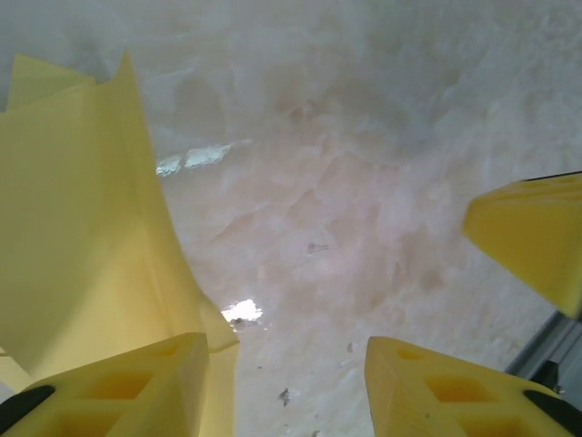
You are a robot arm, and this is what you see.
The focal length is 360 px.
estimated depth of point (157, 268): 141 millimetres.
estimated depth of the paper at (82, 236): 123 millimetres.
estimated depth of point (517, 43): 295 millimetres.
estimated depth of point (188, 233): 147 millimetres.
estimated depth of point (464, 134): 262 millimetres.
